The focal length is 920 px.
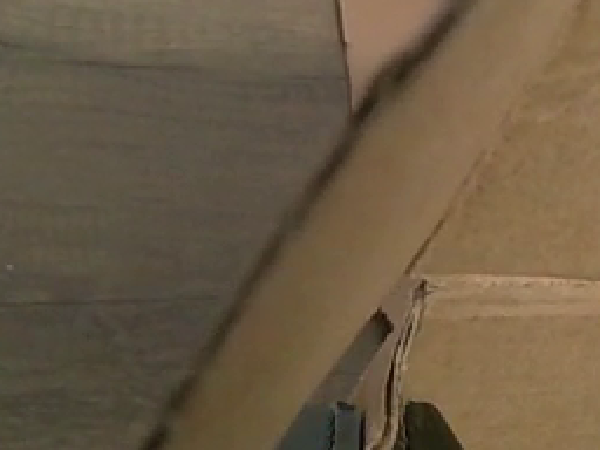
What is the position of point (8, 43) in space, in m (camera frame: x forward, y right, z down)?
(0.439, -0.138, -0.087)

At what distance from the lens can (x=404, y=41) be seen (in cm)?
52.2

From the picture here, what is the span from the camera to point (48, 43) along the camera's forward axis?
0.45m

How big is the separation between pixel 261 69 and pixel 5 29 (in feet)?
0.41

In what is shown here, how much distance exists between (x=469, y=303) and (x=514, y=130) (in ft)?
0.08

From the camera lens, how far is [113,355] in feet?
1.15

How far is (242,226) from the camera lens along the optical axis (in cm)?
40.7

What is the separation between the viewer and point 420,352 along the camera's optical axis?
10.8cm

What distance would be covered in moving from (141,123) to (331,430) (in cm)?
35.8

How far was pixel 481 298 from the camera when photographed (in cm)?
10.5

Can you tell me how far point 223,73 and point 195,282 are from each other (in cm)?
13.2

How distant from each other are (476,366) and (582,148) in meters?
0.03

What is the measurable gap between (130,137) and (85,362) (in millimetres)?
117

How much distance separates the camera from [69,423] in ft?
1.08

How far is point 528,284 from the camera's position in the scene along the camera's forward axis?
0.349ft

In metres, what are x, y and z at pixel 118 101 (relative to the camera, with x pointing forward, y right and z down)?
(0.434, -0.085, -0.058)

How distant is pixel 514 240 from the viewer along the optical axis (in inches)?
3.93

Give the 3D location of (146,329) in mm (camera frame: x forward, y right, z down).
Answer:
(361, -58, 39)
